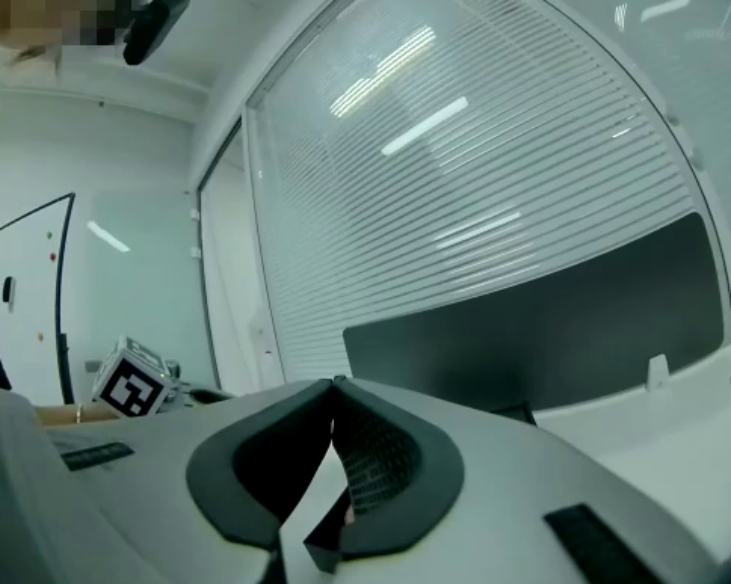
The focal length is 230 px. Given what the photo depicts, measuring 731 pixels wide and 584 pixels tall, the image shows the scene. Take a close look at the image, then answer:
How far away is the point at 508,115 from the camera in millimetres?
336

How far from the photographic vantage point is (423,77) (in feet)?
1.343

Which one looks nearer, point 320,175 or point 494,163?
point 494,163

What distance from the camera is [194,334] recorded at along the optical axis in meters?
1.186

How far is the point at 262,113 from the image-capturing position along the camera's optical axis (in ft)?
2.679

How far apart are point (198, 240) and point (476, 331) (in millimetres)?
1660

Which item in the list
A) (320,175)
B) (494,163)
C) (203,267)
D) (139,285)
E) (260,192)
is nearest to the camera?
(494,163)

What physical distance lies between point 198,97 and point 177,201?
1.090 meters

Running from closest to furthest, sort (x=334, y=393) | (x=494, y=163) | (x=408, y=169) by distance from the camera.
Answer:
(x=334, y=393), (x=494, y=163), (x=408, y=169)

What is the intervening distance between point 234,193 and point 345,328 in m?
1.046

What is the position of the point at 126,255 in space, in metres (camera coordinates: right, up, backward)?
(-1.437, 0.176, -0.937)

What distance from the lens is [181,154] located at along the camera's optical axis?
4.135ft

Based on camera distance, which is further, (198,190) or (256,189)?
(198,190)

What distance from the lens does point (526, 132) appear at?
325 mm

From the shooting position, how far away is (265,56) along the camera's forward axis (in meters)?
0.728

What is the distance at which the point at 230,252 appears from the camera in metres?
1.118

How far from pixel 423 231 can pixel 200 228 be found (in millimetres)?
1557

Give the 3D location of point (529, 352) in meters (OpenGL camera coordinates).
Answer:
(0.274, -0.105, -0.345)

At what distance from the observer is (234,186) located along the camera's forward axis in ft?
3.497

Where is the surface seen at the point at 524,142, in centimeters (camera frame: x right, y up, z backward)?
(30.7, 26.6, -33.2)

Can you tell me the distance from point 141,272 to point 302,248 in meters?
1.191

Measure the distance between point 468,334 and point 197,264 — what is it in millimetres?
1572

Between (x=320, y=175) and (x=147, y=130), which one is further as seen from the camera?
(x=147, y=130)
